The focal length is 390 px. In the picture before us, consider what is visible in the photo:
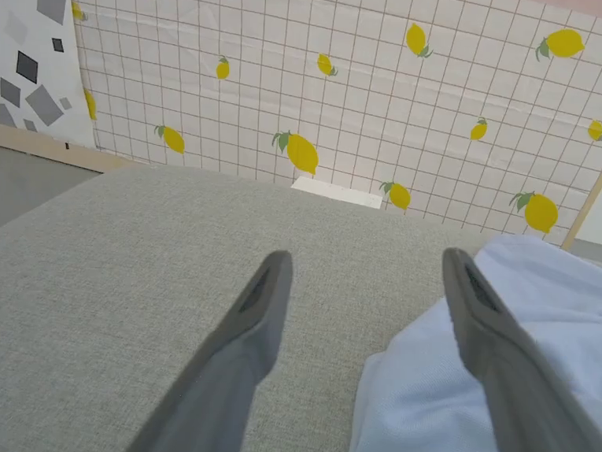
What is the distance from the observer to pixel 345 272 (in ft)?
1.055

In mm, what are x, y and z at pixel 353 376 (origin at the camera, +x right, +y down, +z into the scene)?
(33, 94, 236)

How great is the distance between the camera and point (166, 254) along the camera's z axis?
1.078 ft

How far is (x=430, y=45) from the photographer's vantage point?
761 millimetres

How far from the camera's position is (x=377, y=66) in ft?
2.671

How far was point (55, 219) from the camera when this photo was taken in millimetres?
373

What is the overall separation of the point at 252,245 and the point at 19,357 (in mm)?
175

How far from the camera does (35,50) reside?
1.044 metres

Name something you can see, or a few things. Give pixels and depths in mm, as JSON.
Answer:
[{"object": "pale cloth", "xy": [597, 376], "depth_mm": 228}, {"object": "lemon-patterned panel", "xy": [361, 83], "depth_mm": 841}]

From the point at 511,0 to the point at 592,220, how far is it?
26.13 inches

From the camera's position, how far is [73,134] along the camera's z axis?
3.776 ft

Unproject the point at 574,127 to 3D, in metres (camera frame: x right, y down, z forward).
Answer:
(0.578, -0.212, 0.743)

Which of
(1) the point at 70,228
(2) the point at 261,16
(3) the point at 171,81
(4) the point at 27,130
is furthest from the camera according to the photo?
(4) the point at 27,130

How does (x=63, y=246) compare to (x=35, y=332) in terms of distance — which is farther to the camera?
(x=63, y=246)

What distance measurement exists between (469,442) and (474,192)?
786 millimetres

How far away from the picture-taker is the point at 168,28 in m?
0.914

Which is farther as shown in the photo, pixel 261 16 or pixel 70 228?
pixel 261 16

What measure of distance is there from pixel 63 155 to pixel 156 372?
118.3 centimetres
